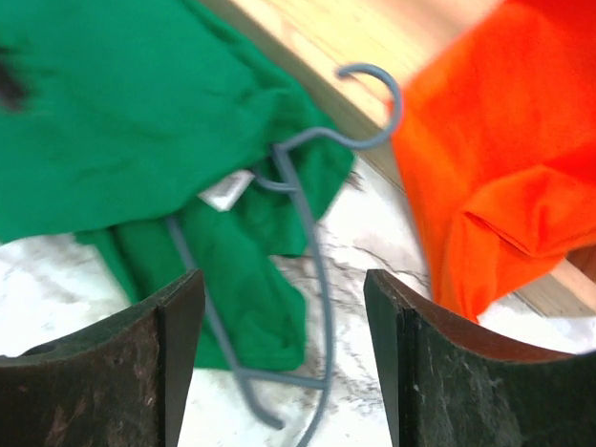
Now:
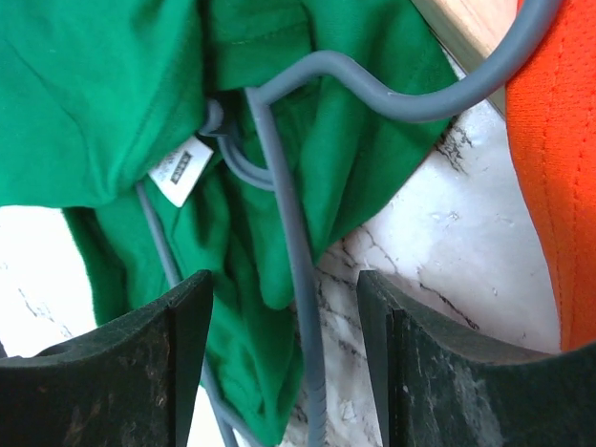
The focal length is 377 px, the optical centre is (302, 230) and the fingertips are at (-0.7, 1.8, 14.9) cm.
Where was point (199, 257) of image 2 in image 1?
[237, 241]
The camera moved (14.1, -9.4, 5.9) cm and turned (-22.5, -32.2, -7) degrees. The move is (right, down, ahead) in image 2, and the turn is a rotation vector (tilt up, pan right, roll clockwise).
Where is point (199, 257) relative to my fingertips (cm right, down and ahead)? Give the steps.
In image 1: (237, 241)
Lens distortion: small
Without the rotation = (237, 241) rotated by (22.5, 32.2, 7) degrees = (473, 83)
Shift in x = 473 - 199 = 274 px
Pixels from centre = 473 - 302 = 171 px
Depth = (focal length * move right - pixels from centre * move ahead) / shift = (377 * 14.1 - 171 * 5.9) / 274 = (5315.7 - 1008.9) / 274 = 4306.8 / 274 = 15.7 cm
Right of the camera = (x - centre x) * depth / focal length = (199 - 302) * 15.7 / 377 = -4.3 cm
Down from the camera = (y - centre y) * depth / focal length = (257 - 230) * 15.7 / 377 = 1.1 cm
From the fingertips = (right, down, depth) - fingertips = (-4.3, 1.1, 15.7) - (-0.7, 1.8, 14.9) = (-3.6, -0.7, 0.8) cm
Between the fingers? maybe
